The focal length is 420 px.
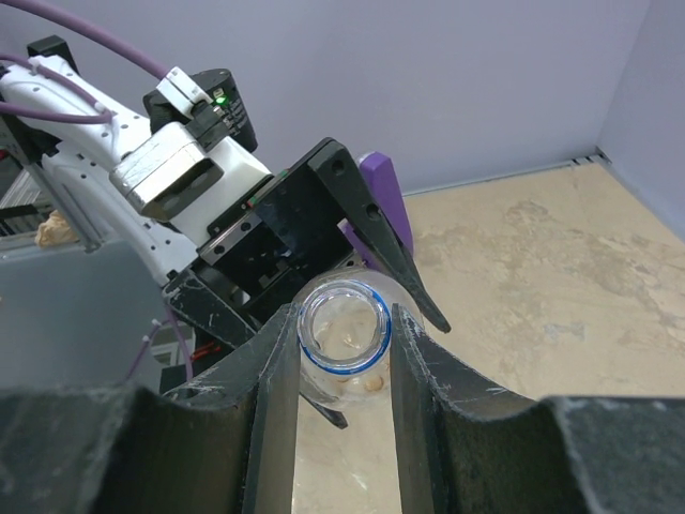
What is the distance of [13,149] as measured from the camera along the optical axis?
45.8 centimetres

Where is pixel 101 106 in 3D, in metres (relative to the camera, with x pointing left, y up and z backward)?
(0.223, 0.140, -0.372)

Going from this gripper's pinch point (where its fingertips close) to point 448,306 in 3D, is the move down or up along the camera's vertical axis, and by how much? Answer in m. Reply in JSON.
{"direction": "down", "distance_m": 0.047}

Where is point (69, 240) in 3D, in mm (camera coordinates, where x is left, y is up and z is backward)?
(537, 44, -793)

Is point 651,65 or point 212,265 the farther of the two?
point 651,65

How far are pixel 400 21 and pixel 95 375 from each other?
698mm

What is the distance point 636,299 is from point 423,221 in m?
0.352

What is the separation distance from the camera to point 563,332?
22.96 inches

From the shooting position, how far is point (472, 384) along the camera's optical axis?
80 mm

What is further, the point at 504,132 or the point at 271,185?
the point at 504,132

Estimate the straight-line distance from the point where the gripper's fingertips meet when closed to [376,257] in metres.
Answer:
0.103

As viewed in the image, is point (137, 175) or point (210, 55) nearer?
point (137, 175)

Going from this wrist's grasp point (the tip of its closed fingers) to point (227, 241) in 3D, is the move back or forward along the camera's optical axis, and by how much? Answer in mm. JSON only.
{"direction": "forward", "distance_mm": 88}

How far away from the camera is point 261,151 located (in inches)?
29.93

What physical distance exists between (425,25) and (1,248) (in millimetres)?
883

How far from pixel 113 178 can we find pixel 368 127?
24.85 inches

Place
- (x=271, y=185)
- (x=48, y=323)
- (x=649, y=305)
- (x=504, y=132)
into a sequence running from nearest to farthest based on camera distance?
(x=271, y=185) < (x=649, y=305) < (x=48, y=323) < (x=504, y=132)

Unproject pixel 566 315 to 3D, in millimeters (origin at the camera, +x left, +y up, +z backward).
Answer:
(-310, -74, -601)

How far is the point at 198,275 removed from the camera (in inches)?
8.98

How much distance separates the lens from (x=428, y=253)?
0.713 m

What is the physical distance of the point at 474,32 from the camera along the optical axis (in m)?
0.678

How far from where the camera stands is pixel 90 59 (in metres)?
0.610

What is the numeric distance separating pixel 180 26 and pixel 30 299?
1.710 ft

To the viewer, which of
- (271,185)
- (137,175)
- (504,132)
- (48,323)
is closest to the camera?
(137,175)

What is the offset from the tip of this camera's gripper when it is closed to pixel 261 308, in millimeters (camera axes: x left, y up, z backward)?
(53, -10, -106)

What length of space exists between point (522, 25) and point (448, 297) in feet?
1.522

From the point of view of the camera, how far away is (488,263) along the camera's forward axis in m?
0.682
